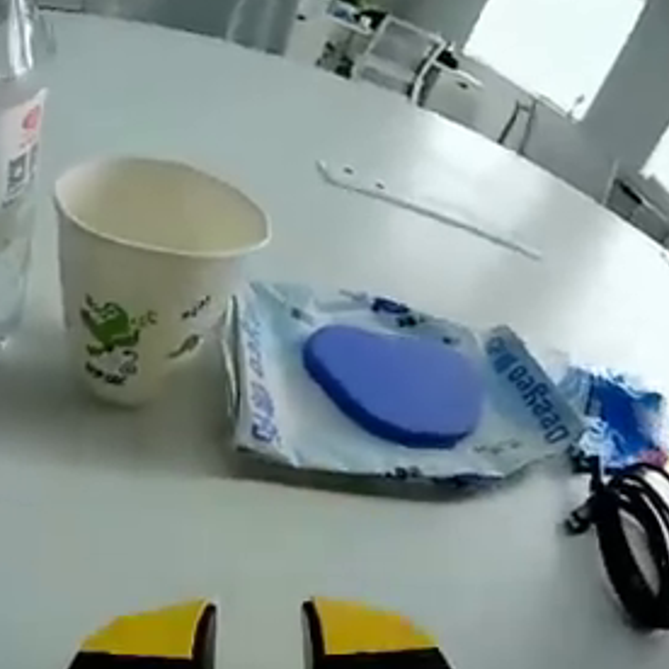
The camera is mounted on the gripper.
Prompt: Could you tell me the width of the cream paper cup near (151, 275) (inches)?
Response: 2.4in

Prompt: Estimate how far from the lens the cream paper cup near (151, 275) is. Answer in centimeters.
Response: 15.0cm

